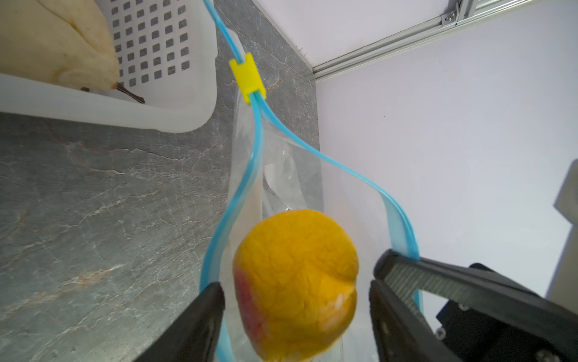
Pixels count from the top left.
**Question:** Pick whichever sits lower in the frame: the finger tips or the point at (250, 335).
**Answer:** the point at (250, 335)

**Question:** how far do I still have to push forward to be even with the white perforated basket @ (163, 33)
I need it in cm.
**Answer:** 13.2 cm

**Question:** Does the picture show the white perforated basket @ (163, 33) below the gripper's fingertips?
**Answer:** no

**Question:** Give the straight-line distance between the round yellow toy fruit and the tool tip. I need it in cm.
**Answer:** 2.2 cm

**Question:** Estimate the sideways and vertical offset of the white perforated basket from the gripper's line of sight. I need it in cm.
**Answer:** left by 10.0 cm and up by 11.2 cm

